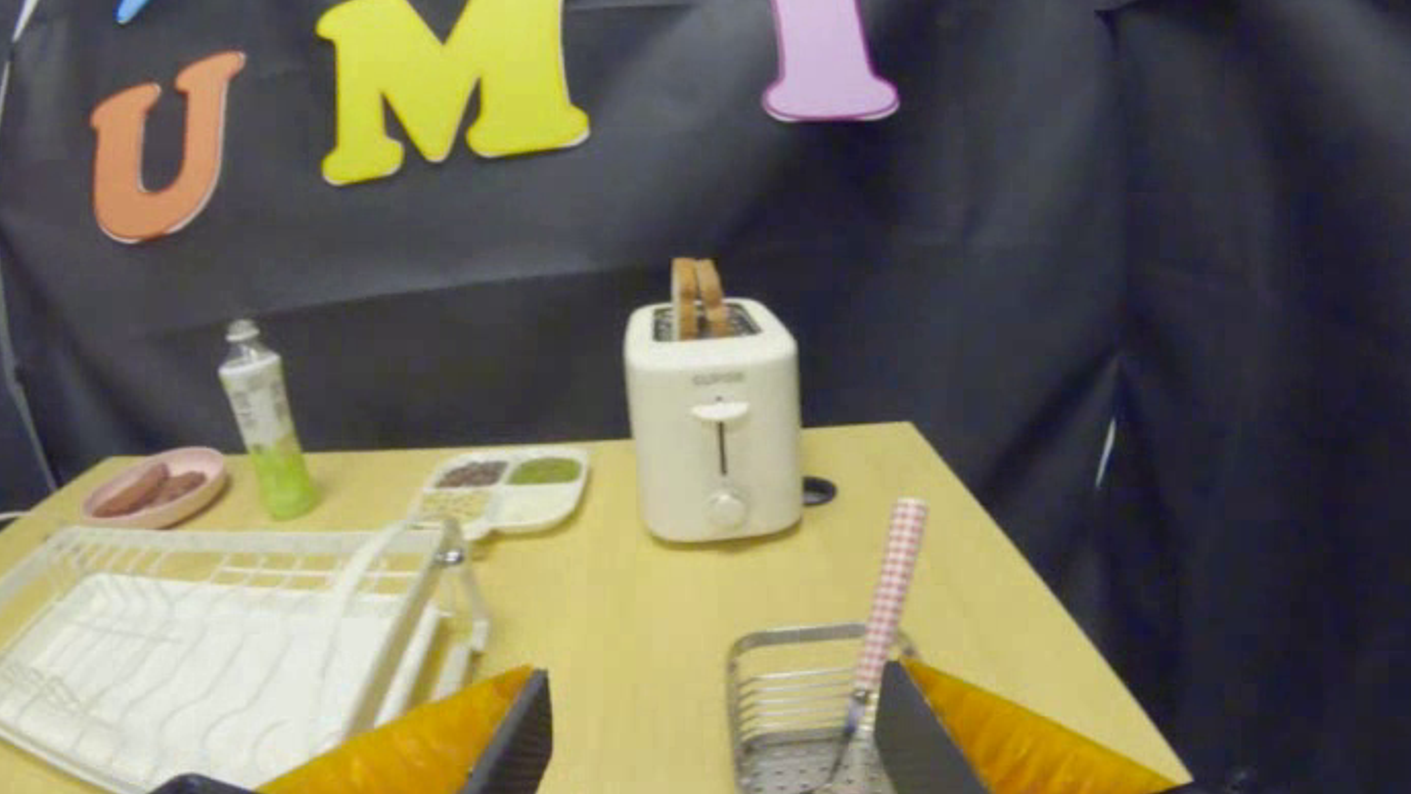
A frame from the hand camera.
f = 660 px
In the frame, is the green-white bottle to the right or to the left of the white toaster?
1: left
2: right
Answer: 1
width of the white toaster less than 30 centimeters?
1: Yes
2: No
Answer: 1
